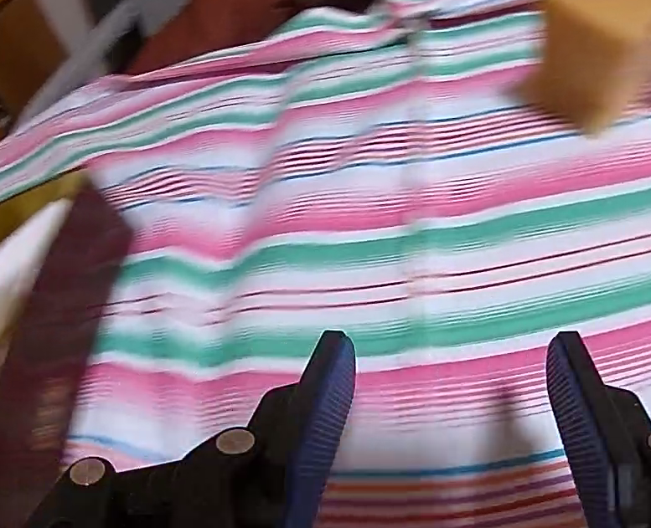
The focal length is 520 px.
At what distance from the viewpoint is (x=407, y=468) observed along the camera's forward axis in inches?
6.05

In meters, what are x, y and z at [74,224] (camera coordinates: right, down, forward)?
(-0.135, -0.017, 0.252)

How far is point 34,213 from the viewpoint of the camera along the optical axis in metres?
0.31

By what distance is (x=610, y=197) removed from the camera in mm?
190

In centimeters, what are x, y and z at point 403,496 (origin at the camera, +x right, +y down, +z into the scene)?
(2.1, 7.3, 14.8)

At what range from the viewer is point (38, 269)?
0.22 m

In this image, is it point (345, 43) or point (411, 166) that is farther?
point (345, 43)

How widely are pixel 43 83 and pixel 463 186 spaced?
1.45 m

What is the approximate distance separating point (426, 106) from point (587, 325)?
0.15m

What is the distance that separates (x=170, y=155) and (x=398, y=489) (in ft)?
0.91

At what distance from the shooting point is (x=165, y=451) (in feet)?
0.64

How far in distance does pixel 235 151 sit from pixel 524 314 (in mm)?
219

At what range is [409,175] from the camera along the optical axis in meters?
0.24

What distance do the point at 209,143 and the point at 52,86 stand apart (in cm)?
62.0

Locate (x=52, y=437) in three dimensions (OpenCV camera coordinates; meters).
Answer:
(-0.132, 0.082, 0.208)

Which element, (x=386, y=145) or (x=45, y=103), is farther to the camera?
(x=45, y=103)

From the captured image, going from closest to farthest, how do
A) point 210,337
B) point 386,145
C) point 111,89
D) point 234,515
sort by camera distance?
point 234,515, point 210,337, point 386,145, point 111,89

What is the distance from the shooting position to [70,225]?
24.9 cm

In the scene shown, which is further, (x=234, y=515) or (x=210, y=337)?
(x=210, y=337)

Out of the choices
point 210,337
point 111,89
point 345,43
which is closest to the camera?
point 210,337

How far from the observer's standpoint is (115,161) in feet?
1.24

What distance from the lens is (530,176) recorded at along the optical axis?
0.696 feet

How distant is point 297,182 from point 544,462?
0.18 meters
